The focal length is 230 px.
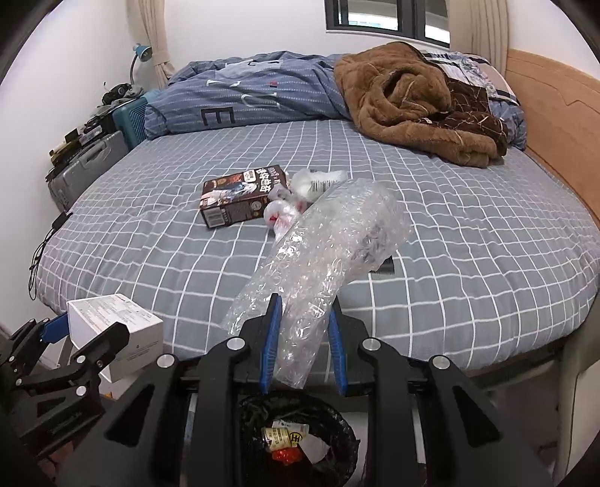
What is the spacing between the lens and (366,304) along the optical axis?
0.849ft

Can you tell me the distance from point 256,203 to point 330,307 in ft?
0.959

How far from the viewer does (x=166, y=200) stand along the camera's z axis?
0.454 meters

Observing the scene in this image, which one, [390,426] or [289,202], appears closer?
[390,426]

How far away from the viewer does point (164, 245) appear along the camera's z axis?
34.2cm

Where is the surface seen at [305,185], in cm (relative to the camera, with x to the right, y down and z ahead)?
(0.0, -8.3, 31.9)

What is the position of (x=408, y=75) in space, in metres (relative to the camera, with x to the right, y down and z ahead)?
(0.362, -0.595, 0.596)

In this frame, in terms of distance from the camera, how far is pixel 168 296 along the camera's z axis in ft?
0.900

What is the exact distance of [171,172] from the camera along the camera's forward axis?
561 mm

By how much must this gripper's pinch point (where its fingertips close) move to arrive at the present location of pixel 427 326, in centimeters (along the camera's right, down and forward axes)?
(14.4, 6.2, 10.8)

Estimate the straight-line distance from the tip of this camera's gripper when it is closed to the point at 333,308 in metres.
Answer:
0.033

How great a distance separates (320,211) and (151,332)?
0.164 m

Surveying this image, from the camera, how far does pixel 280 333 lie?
10.8 centimetres

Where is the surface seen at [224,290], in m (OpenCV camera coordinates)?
(-0.103, 0.059, 0.279)

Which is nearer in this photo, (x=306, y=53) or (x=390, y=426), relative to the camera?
(x=390, y=426)

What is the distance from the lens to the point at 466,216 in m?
0.375

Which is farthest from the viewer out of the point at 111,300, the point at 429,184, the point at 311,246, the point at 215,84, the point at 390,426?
the point at 215,84

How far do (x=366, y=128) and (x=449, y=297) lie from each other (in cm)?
62.3

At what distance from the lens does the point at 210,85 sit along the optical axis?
0.761 meters

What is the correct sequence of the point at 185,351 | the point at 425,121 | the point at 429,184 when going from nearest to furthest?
the point at 185,351, the point at 429,184, the point at 425,121

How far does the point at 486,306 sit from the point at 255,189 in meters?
0.401

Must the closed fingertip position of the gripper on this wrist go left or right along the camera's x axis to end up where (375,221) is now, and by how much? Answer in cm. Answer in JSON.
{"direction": "right", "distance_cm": 4.0}

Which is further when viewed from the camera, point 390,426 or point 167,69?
point 167,69

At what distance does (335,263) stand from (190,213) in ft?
1.238

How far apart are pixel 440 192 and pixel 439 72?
638 millimetres

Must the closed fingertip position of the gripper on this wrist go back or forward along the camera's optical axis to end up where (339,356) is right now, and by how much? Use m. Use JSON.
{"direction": "back", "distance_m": 0.058}

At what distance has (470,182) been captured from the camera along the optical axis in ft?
1.504
